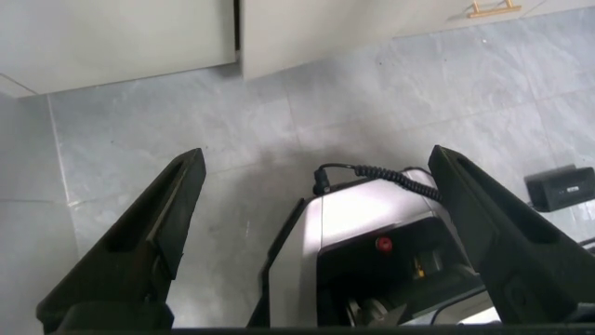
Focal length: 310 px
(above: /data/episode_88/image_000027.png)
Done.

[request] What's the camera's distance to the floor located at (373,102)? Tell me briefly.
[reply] Approximately 0.838m.
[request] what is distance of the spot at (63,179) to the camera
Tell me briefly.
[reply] Maybe 0.662m.
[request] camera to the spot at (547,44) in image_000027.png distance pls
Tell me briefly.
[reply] Depth: 1.010m.
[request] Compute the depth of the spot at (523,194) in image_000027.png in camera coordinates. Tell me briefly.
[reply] Close to 0.889m.
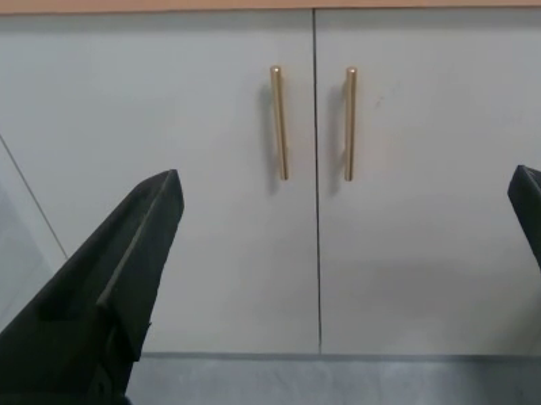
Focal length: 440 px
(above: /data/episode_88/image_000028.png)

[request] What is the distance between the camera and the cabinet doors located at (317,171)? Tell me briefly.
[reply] Depth: 0.565m.
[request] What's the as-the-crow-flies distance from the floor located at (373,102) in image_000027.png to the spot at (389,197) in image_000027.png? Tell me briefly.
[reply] 0.361m or so.
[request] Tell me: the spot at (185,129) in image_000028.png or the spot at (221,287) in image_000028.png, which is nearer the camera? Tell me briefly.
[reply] the spot at (185,129) in image_000028.png
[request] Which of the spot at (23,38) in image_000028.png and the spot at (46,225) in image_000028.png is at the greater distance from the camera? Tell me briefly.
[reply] The spot at (46,225) in image_000028.png, I'd say.
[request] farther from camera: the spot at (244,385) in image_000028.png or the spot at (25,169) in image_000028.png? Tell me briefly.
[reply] The more distant is the spot at (244,385) in image_000028.png.
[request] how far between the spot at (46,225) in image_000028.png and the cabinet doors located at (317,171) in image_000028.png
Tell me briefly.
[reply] Best guess: 0.407m.
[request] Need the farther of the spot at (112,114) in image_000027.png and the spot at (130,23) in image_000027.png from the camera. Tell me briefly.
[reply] That would be the spot at (112,114) in image_000027.png.
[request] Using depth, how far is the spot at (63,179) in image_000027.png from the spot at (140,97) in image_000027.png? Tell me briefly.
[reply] Around 0.251m, point to point.
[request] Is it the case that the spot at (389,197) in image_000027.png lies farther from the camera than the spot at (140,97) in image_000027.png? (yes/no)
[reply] No
